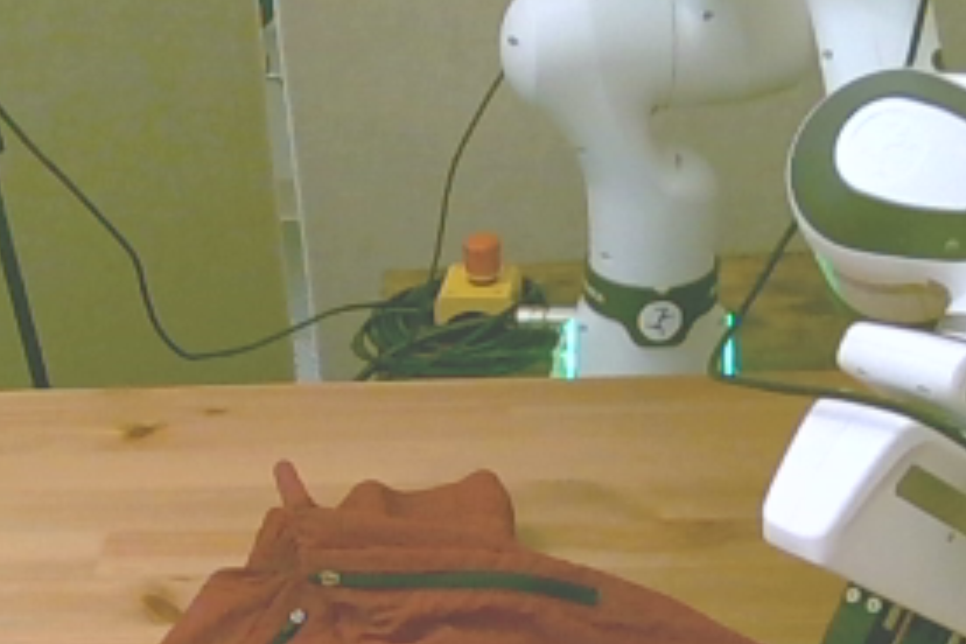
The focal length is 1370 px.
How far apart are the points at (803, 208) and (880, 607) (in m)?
0.18
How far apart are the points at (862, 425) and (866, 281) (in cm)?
11.5
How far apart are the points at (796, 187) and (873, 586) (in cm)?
18.2
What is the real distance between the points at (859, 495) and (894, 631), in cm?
8.6
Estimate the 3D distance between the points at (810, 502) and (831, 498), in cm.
0.9
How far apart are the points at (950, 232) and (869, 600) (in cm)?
15.9
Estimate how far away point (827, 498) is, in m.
0.54
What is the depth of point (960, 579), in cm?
59.4
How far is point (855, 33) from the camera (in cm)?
72.5
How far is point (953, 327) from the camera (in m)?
0.59
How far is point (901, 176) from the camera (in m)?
0.59
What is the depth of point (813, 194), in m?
0.61
